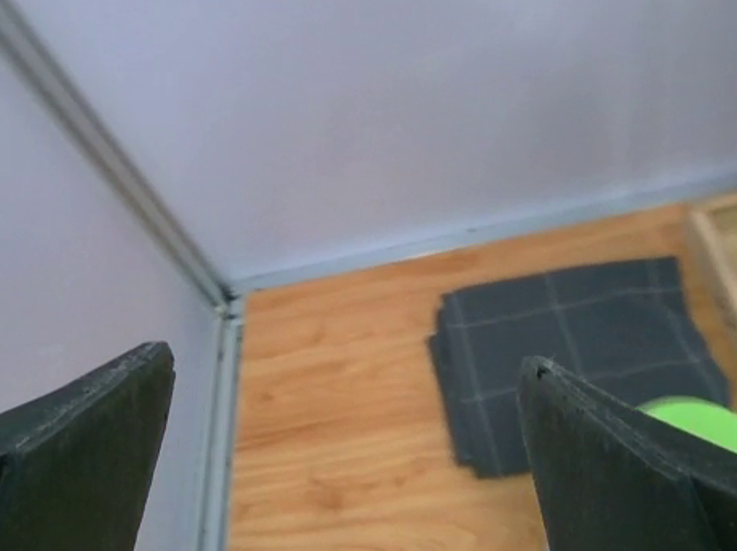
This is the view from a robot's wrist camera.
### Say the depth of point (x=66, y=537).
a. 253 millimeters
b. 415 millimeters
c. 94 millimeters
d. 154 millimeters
c

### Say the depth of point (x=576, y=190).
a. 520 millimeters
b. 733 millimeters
b

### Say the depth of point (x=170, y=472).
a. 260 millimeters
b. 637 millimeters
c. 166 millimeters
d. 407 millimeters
b

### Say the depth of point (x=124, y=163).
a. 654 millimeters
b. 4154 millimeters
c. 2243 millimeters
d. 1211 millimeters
a

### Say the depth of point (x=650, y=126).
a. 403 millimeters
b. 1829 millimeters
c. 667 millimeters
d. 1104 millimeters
c

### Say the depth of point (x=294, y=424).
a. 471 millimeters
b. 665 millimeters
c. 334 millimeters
b

